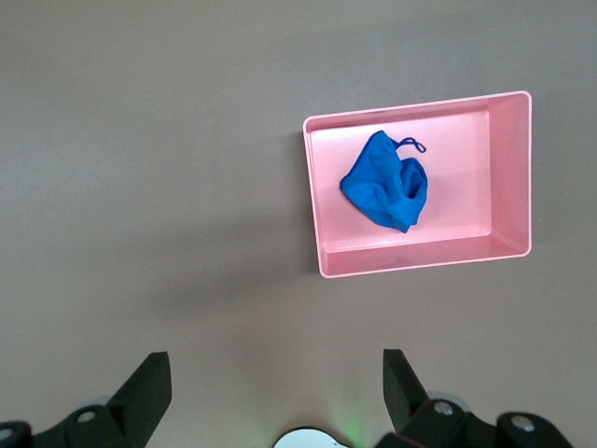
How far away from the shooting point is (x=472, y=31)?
57.3 cm

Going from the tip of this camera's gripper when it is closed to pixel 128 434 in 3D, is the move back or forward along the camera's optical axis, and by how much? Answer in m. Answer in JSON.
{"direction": "back", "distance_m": 0.049}

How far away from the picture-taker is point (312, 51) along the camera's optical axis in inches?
23.01

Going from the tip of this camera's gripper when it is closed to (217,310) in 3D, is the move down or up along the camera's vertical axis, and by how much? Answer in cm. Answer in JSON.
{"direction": "down", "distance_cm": 9.9}

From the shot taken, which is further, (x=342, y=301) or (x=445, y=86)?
(x=342, y=301)

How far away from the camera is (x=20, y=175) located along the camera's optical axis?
0.63 meters

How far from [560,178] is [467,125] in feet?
0.61

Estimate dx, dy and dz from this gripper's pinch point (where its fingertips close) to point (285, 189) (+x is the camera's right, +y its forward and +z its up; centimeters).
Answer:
(-1.5, 46.5, 12.1)

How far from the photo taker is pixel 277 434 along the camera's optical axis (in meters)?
0.72

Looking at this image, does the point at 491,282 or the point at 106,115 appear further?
the point at 491,282

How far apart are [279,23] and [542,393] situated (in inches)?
32.66

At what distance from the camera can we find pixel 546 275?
64.8 centimetres

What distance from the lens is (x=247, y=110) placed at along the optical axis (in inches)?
23.78

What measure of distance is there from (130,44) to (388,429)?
849mm

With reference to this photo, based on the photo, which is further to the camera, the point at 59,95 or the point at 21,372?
the point at 21,372

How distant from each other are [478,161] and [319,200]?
280 mm

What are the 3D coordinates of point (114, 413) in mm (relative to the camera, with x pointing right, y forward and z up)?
(-58, 112, -59)

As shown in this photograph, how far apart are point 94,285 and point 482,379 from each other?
75.8 cm

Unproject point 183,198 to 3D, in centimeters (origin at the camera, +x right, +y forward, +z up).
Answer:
(-20.6, 63.4, 4.8)

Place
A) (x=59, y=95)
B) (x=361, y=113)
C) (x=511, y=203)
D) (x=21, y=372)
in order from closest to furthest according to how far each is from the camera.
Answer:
(x=361, y=113) → (x=511, y=203) → (x=59, y=95) → (x=21, y=372)

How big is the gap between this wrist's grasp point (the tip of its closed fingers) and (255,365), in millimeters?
575

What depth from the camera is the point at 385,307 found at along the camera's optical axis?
0.67 m

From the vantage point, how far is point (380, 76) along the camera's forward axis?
59.0cm

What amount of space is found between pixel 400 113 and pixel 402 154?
0.08 meters

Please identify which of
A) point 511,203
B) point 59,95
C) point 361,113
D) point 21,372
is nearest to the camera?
point 361,113

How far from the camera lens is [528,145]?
0.51 meters

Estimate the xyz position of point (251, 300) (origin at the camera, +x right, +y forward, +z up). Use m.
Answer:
(-0.091, 0.668, -0.138)
